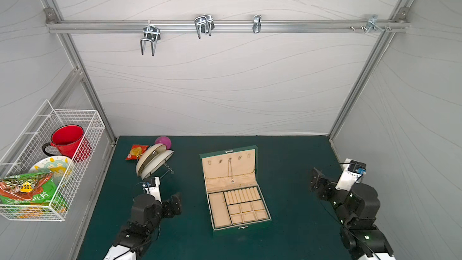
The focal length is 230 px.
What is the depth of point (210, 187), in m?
0.97
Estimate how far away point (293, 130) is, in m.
1.26
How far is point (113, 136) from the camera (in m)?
1.24
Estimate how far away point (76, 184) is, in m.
0.65
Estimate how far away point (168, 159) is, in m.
1.06
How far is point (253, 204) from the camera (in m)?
0.94
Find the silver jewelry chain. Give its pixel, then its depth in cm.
(233, 182), 96.5 cm
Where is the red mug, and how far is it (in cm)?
(70, 141), 66.6 cm
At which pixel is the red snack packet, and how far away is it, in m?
(136, 151), 1.148 m
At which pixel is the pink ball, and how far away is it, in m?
(164, 140), 1.145 m
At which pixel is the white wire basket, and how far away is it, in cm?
(69, 139), 67.3 cm
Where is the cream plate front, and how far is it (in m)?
(164, 157), 0.914 m
